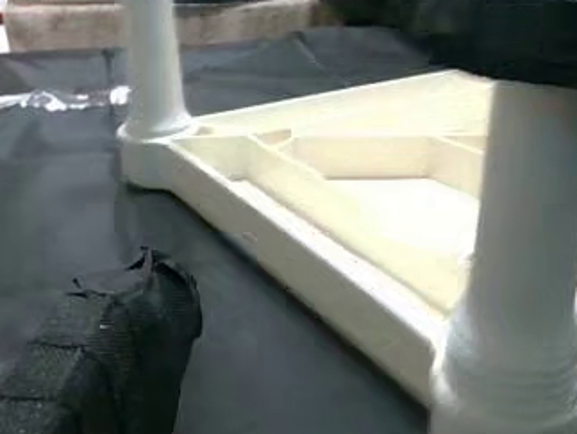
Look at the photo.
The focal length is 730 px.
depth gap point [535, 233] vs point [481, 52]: 0.028 meters
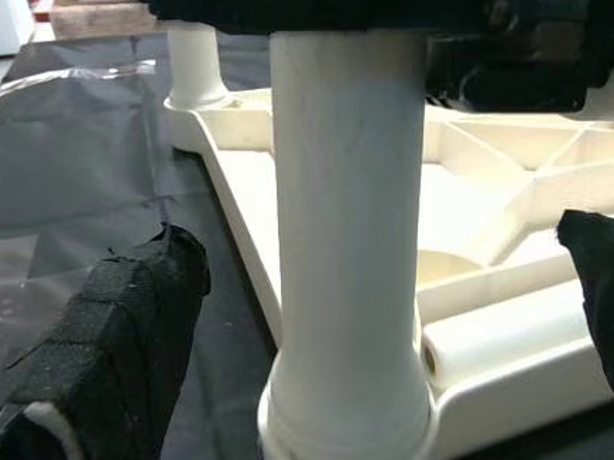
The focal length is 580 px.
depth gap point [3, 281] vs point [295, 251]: 0.179 meters
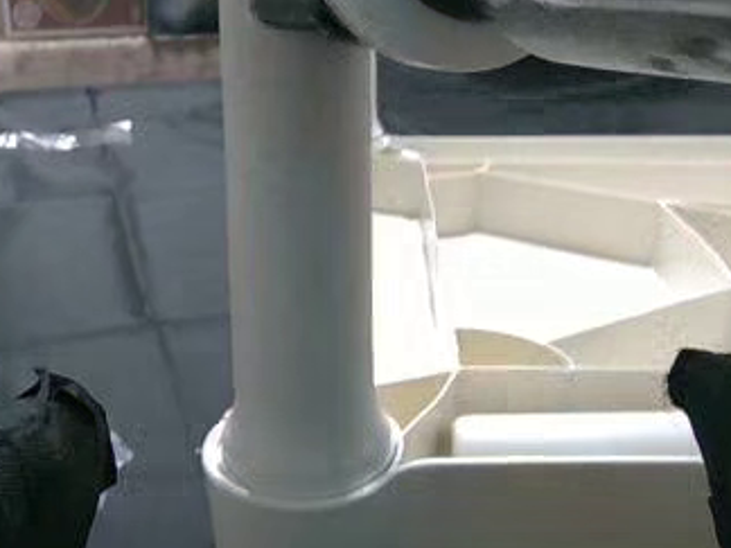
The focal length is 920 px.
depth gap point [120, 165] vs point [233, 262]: 0.397 meters
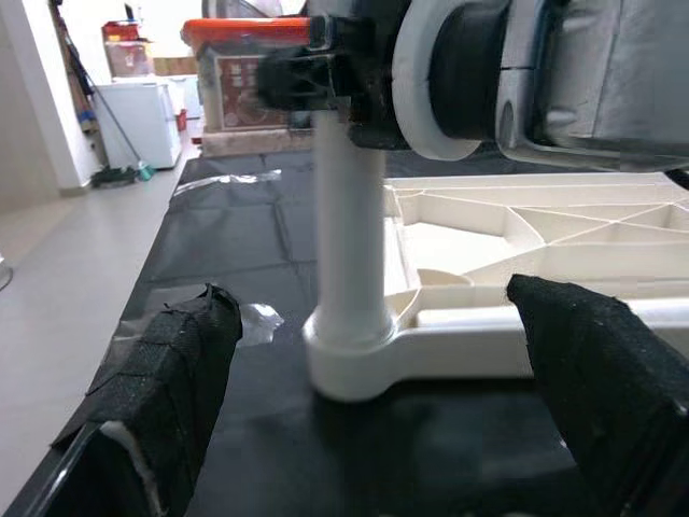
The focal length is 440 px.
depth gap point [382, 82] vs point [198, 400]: 0.073 meters
